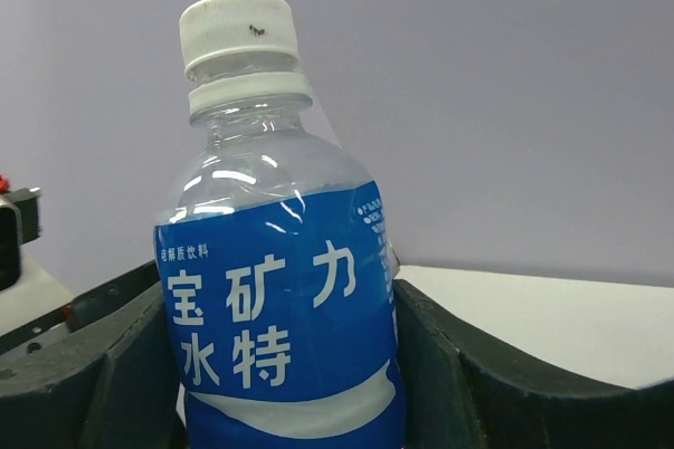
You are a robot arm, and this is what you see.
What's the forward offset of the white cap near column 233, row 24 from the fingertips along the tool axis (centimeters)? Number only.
2.7
